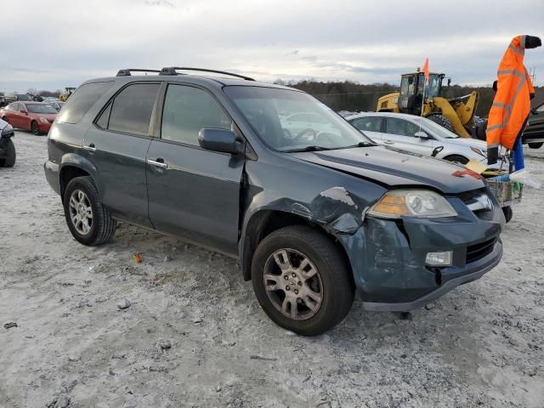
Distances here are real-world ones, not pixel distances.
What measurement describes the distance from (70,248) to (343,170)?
10.8 feet

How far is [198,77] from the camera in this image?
3693 mm

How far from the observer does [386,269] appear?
8.38ft

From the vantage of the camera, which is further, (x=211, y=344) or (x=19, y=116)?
(x=19, y=116)

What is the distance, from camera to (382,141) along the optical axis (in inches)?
376

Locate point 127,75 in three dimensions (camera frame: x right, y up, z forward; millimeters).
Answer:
(-1497, 1338, 4391)

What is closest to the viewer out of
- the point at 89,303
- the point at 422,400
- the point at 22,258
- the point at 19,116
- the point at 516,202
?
the point at 422,400

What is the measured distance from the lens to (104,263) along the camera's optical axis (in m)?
4.22

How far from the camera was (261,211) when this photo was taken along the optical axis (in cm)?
300

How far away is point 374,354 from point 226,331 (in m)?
1.04

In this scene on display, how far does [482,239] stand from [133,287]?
2.81 metres

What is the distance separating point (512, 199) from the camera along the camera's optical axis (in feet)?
17.8

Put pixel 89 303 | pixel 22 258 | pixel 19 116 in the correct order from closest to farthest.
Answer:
pixel 89 303 < pixel 22 258 < pixel 19 116

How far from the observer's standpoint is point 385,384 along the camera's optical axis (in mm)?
2549

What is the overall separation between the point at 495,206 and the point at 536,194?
6.32 meters

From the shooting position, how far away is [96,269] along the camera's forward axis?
4055 millimetres

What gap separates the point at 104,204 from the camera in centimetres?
428

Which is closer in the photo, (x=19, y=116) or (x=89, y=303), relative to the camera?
(x=89, y=303)

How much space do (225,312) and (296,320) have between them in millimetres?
659

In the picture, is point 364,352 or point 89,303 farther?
point 89,303

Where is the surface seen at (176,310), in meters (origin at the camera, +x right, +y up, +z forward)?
(-0.75, -0.84, 3.33)

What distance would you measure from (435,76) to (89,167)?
1596cm

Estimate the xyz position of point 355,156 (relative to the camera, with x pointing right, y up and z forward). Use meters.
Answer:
(0.64, 0.36, 3.21)
